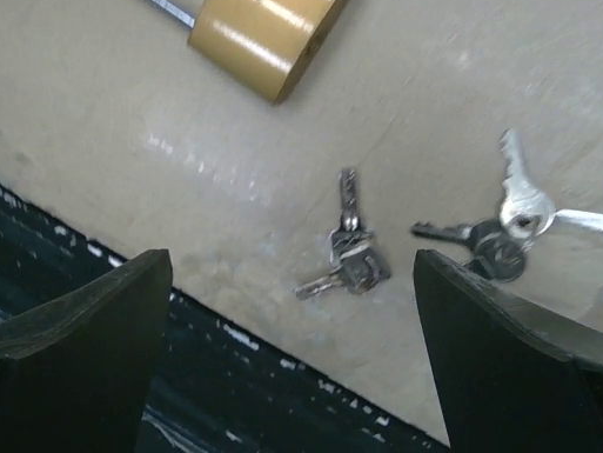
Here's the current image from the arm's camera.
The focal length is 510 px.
Suppose someone exchanges the positions of the brass padlock at 274,2 and the key at 527,212; where would the brass padlock at 274,2 sit relative to the key at 527,212 in the photo, right or left? -> Right.
In Hebrew reading order, which of the brass padlock at 274,2 or the key at 527,212 would be read first? -> The key.
If this image were a map with north pointing down, which of the brass padlock at 274,2 or the key at 527,212 would lie further north? -> The key.
